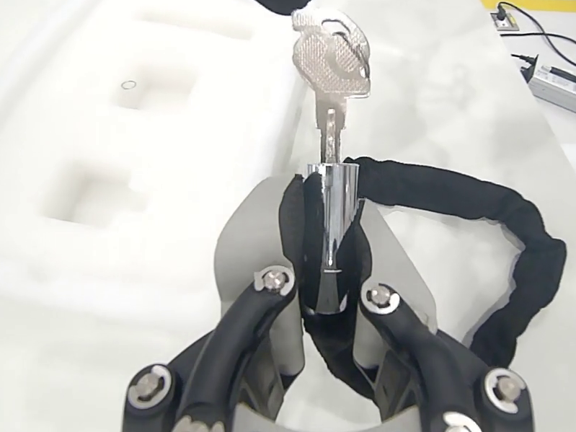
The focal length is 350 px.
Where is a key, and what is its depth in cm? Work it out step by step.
Location: (331, 47)
Edges: (330, 10), (333, 163)
Span in pixels = sqrt((333 - 330)^2 + (163 - 10)^2) = 153 px
Real span ≈ 4.7 cm
Distance from the camera = focal length * real span / span in pixels = 350 * 4.7 / 153 = 10.8 cm
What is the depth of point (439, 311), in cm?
22.8
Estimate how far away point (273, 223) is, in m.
0.092
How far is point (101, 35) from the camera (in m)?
0.268
